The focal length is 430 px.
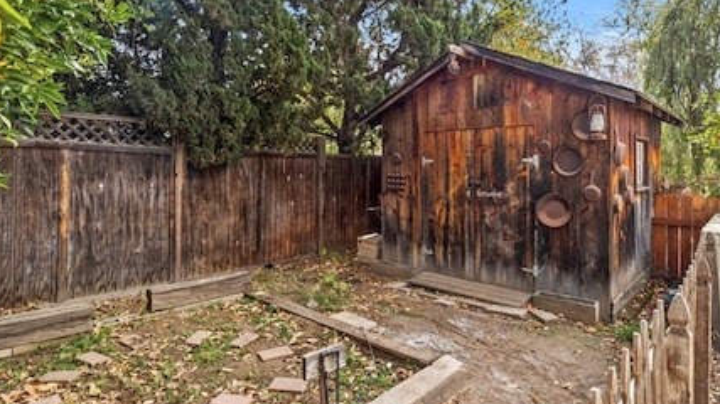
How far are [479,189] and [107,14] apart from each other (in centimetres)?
431

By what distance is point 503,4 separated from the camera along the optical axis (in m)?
9.34

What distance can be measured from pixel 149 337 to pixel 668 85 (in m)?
10.2

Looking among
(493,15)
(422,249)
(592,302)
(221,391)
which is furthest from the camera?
(493,15)

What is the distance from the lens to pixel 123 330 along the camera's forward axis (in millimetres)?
4148

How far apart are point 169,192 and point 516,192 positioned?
437 cm

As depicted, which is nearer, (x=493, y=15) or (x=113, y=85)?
(x=113, y=85)

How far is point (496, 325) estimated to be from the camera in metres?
4.48

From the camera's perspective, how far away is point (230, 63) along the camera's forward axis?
547cm

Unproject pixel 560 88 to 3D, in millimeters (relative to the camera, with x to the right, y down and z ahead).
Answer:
(2309, -1318, 4726)

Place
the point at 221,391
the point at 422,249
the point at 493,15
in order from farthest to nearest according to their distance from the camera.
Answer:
the point at 493,15
the point at 422,249
the point at 221,391

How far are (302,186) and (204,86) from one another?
234 cm

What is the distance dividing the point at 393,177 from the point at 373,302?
1.94 m

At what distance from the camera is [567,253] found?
15.9ft

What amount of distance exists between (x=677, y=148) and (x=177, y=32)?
9.17 m

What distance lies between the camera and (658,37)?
853cm

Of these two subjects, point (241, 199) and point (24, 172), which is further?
point (241, 199)

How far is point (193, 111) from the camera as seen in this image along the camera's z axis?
5.27 metres

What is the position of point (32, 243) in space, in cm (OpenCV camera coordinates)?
(-343, 41, 463)

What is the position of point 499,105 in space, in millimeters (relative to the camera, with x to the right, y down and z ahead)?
(1764, -1231, 5208)

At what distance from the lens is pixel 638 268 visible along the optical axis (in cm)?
550

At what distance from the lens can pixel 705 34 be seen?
8127 mm
